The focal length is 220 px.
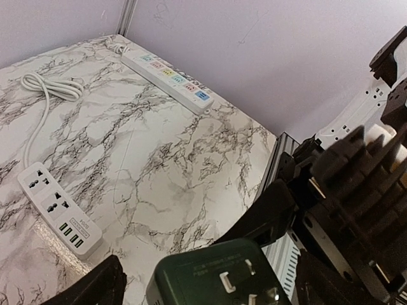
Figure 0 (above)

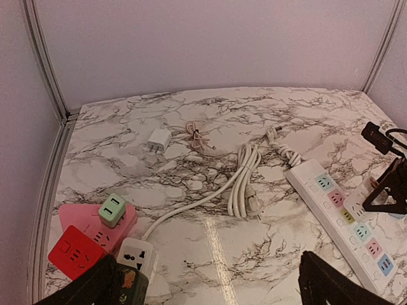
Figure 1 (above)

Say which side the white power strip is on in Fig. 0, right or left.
left

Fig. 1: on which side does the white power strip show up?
right

